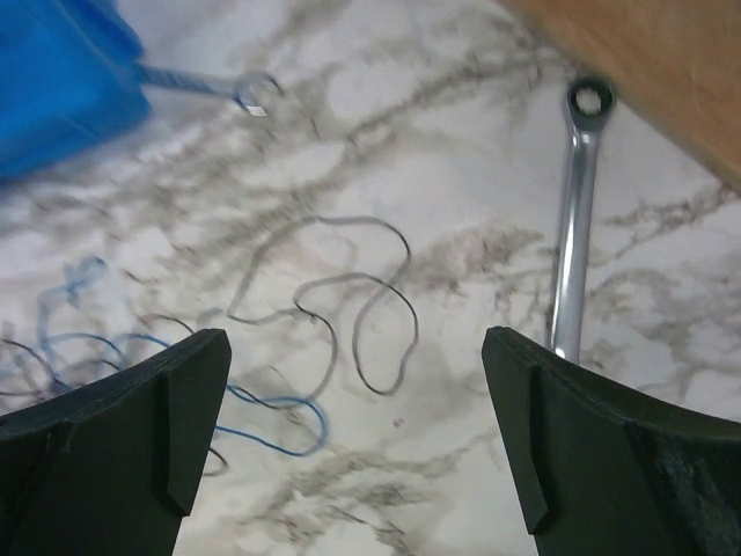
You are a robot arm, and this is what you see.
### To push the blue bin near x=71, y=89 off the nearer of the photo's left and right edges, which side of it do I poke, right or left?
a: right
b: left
a: right

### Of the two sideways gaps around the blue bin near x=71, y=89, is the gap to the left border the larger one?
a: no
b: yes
a: no

